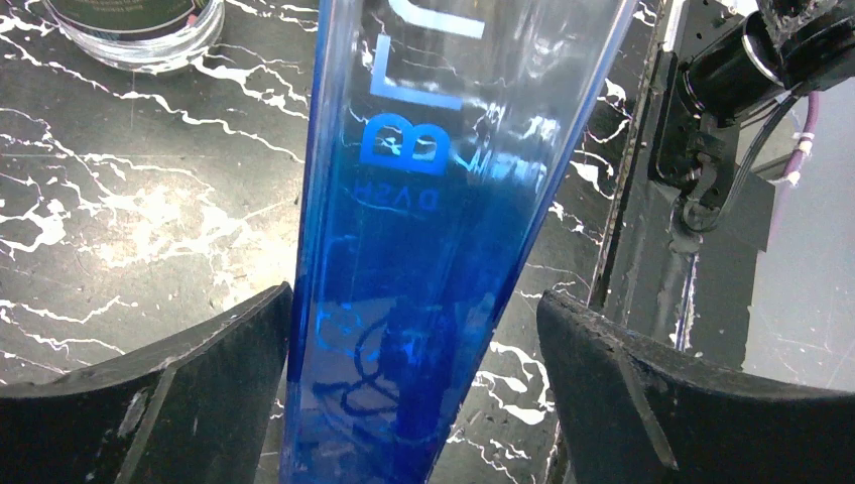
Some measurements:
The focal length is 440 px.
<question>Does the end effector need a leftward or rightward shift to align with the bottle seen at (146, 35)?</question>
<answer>Left.</answer>
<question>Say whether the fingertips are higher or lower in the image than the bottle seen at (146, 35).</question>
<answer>Lower.</answer>
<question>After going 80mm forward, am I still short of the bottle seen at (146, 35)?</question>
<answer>Yes.</answer>
